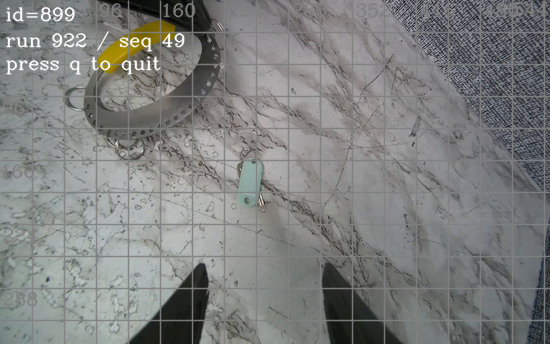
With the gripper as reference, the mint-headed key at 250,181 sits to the left.
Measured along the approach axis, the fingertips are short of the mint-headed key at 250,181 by 110mm.
